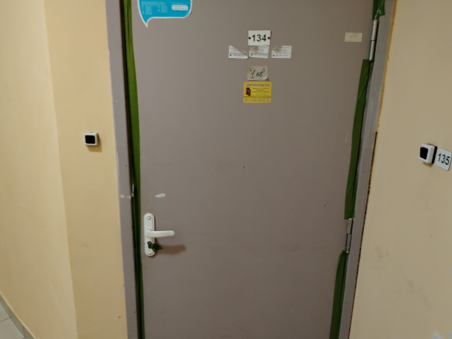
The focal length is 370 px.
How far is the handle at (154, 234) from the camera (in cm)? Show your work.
Edges: (149, 213), (149, 256)
Physical size ≈ 17.4 cm
Apparent size = 256 - 213 = 43 px
Depth = focal length · physical size / apparent size = 370 · 17.4 / 43 = 149.7 cm
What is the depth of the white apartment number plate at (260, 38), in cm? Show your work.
Edges: (247, 36), (270, 36)
Physical size ≈ 8.3 cm
Apparent size = 270 - 247 = 23 px
Depth = focal length · physical size / apparent size = 370 · 8.3 / 23 = 133.5 cm
